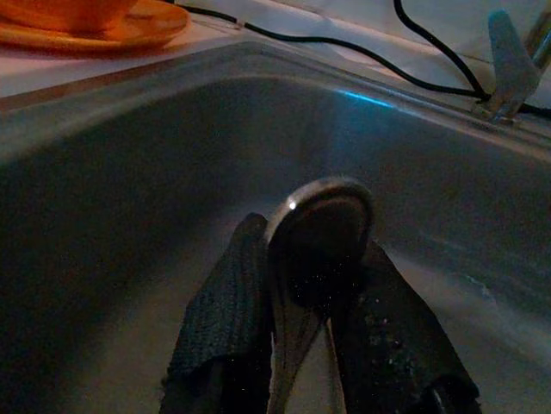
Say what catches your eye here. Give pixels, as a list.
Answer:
- metal spoon (320, 234)

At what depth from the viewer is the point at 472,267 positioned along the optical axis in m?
0.344

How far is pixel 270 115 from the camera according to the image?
1.025ft

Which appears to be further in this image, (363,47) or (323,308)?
(363,47)

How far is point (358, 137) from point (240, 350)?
295 mm

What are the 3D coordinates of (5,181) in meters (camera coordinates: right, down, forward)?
(-0.113, -0.009, 0.146)

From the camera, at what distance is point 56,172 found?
16.7 cm

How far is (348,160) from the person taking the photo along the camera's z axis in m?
0.337

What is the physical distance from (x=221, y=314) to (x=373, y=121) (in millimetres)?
290

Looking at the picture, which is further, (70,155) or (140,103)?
(140,103)

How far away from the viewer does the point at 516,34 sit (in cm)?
26.6

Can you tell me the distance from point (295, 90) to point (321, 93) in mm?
24

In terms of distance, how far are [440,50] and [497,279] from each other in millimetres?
232

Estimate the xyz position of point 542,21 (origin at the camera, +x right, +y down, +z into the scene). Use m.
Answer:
(0.236, -0.158, 0.299)

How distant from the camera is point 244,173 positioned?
1.063ft

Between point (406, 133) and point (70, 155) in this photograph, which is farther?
point (406, 133)

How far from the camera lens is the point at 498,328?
33.7 centimetres

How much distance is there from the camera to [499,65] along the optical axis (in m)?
0.278
